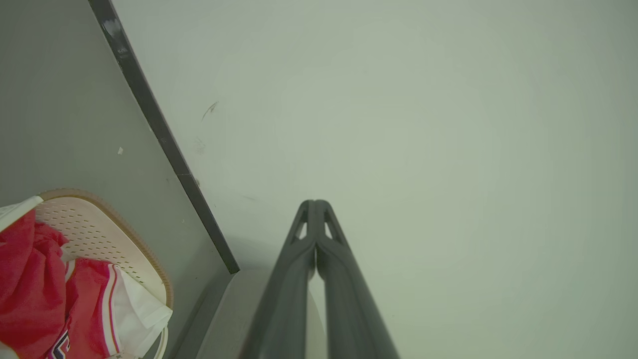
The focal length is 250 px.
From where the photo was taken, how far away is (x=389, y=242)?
698mm

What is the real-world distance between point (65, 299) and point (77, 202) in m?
0.127

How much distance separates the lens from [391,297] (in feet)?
2.742

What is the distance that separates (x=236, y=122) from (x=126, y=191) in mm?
271

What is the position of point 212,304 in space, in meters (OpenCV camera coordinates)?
(-0.278, 0.342, 0.628)

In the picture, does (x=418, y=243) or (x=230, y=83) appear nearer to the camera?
(x=230, y=83)

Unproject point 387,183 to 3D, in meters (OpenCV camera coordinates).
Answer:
(0.172, 0.021, 0.597)

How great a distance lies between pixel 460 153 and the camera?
0.526 metres

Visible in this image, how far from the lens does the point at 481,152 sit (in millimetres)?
516

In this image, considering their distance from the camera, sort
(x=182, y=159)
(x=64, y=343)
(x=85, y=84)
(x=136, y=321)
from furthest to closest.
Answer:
(x=182, y=159) → (x=85, y=84) → (x=136, y=321) → (x=64, y=343)

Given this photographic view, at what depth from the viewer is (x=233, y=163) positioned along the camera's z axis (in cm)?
61.2

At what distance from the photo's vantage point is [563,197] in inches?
21.14

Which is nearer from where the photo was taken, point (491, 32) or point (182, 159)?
point (491, 32)

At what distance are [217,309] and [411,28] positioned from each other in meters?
0.759

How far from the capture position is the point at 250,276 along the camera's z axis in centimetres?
66.5

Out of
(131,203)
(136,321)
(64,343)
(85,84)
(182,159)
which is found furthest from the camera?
(182,159)

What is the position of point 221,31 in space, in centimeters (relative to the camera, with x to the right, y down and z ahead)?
(-18.3, -27.3, 45.2)

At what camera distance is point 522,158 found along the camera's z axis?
508 millimetres

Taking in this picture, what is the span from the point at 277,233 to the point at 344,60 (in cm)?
51.2

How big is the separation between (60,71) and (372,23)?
1.788ft

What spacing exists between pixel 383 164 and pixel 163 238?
56.0cm

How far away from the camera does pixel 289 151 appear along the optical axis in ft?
1.900

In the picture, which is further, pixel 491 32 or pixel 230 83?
pixel 230 83
